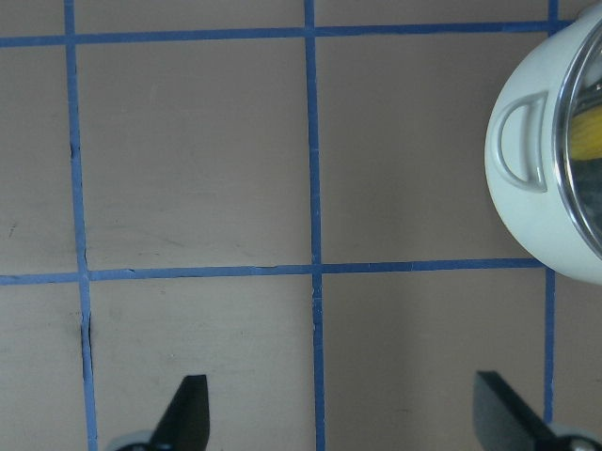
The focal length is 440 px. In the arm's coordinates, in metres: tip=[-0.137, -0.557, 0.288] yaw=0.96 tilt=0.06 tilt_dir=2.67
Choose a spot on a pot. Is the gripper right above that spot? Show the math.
Pot: at (519, 148)
Going straight down, the gripper lands at: (318, 270)
Gap right in the image ≈ 0.153 m
Gap up in the image ≈ 0.109 m
Image right, in the arm's axes = (cos(yaw), sin(yaw)) = (cos(0.96), sin(0.96)) = (0.574, 0.819)
Image up, in the arm's axes = (-sin(yaw), cos(yaw)) = (-0.819, 0.574)
Move = gap right · image right + gap up · image up = 0.153 · (0.574, 0.819) + 0.109 · (-0.819, 0.574) = (-0.001, 0.188) m
New position = tip + move = (-0.137, -0.557) + (-0.001, 0.188) = (-0.138, -0.369) m
Distance to move = √((-0.001)² + 0.188²) = 0.188 m
Lined up (within 0.02 m)? 0.188 ≥ 0.02, so no
